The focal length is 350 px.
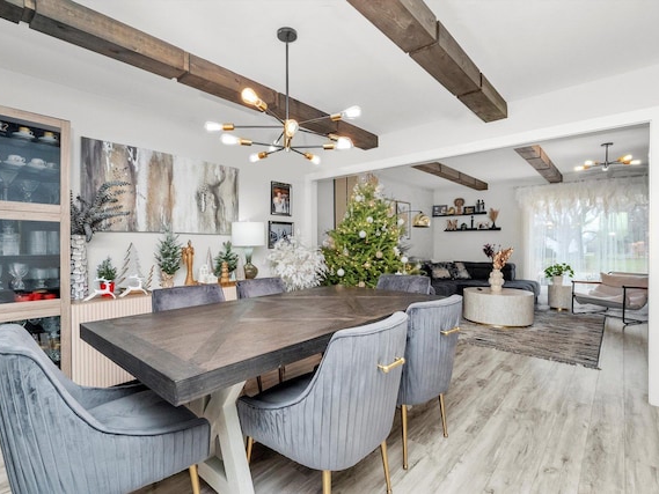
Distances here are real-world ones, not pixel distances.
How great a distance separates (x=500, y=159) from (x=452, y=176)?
3.04 feet

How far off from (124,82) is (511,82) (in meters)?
3.13

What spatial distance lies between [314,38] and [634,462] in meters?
3.04

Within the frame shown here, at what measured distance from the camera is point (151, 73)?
2557 mm

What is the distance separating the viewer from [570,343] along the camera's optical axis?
4090 mm

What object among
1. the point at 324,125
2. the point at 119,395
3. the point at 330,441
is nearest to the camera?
the point at 330,441

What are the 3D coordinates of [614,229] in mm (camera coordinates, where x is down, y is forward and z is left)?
(-307, 6254, -5014)

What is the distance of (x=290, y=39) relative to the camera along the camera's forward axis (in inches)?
86.5

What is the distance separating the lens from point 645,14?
80.9 inches

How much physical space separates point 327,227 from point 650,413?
4.11 m

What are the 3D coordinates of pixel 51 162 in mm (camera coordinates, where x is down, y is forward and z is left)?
(-602, 2395, 1981)

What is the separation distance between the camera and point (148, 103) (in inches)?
122

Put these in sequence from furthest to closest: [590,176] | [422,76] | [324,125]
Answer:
[590,176]
[324,125]
[422,76]

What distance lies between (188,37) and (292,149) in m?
0.95

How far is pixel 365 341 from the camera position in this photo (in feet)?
4.00

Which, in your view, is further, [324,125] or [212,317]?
[324,125]

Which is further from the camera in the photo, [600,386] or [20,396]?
[600,386]

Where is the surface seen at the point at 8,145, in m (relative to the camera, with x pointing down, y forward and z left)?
(-0.70, 2.29, 2.19)

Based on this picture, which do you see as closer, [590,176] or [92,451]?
[92,451]

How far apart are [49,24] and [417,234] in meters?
6.87

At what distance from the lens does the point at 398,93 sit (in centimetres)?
303

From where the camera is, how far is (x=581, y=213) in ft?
21.5

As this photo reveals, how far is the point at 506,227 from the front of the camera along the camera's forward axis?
733cm
